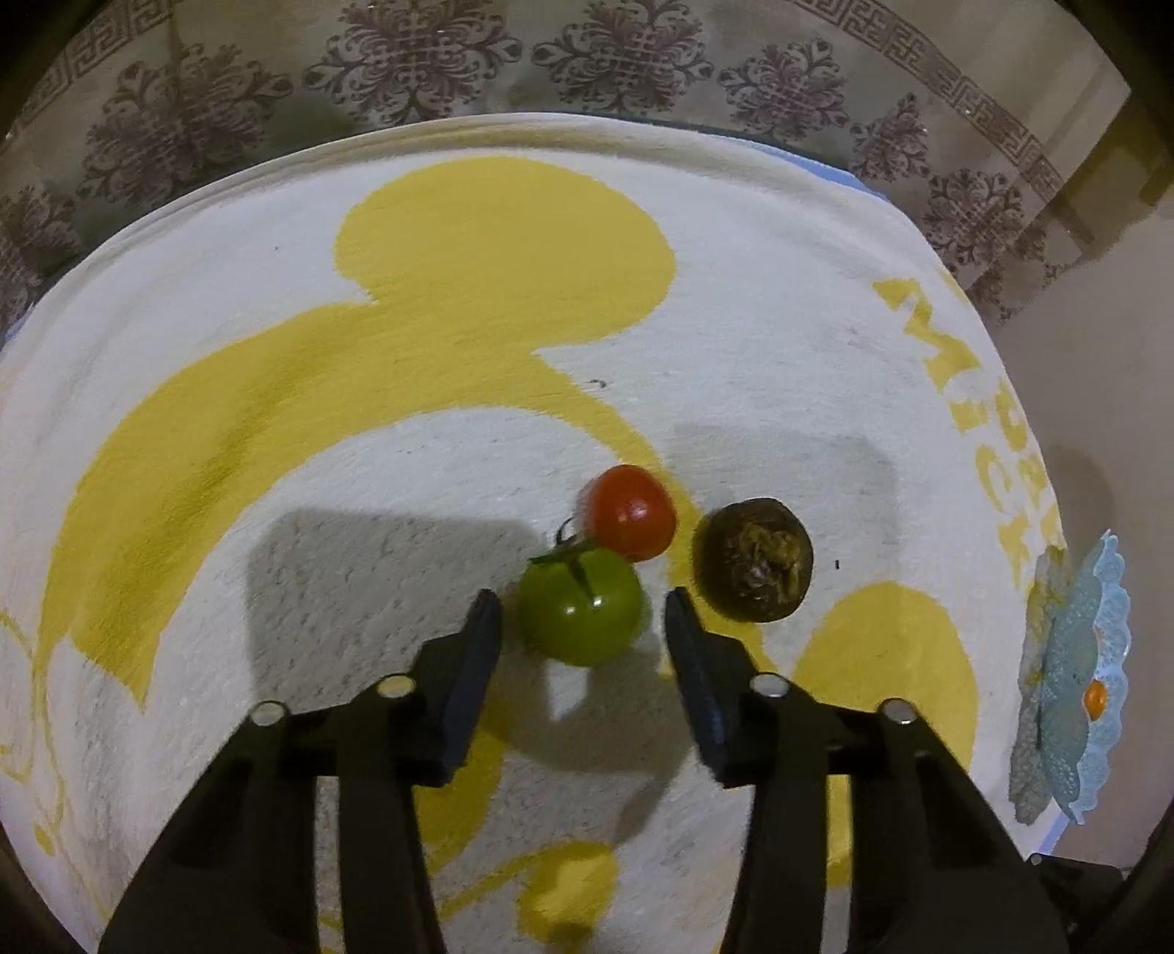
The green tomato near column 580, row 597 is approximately 1.3 in in width.
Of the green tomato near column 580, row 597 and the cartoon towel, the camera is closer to the green tomato.
